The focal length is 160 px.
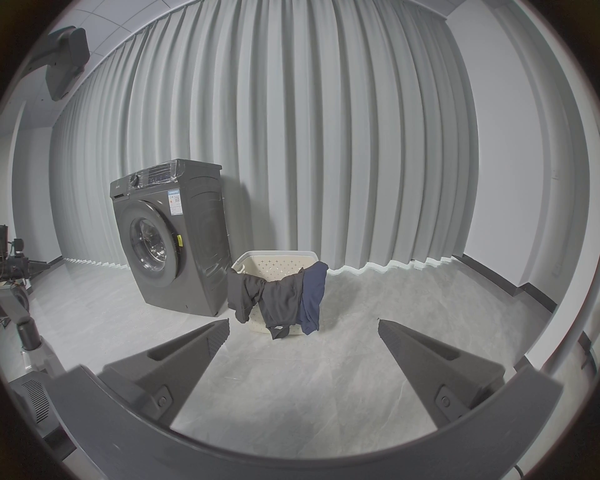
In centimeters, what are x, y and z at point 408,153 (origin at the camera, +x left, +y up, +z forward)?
(-83.8, 66.7, 102.8)

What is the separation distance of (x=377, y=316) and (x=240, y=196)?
121.4 centimetres

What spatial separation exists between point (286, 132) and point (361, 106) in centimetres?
57.5

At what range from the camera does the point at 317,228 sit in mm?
1206

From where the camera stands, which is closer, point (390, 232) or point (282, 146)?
point (282, 146)

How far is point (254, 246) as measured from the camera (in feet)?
3.944

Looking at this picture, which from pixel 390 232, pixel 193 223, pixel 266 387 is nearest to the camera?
pixel 266 387

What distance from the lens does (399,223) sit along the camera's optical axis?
1.229 m

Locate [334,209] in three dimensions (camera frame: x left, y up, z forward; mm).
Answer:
(-245, 216, 1145)

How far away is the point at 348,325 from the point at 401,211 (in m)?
0.986

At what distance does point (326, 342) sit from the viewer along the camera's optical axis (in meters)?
0.685

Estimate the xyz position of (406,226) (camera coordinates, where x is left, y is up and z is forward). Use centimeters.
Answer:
(-88.1, 11.5, 120.8)

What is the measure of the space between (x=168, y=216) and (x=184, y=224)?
0.095 meters

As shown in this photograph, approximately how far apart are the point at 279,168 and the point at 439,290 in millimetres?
1450

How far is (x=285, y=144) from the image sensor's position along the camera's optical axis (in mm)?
980

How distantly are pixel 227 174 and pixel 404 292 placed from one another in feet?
4.871

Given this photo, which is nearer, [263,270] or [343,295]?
[263,270]

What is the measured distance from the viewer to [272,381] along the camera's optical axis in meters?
0.508

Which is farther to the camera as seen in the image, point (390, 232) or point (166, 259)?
point (390, 232)

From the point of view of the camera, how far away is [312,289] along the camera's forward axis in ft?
1.903

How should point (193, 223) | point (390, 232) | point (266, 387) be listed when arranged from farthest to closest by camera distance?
point (390, 232) → point (193, 223) → point (266, 387)

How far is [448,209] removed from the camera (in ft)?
3.729

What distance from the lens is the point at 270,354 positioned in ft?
2.063
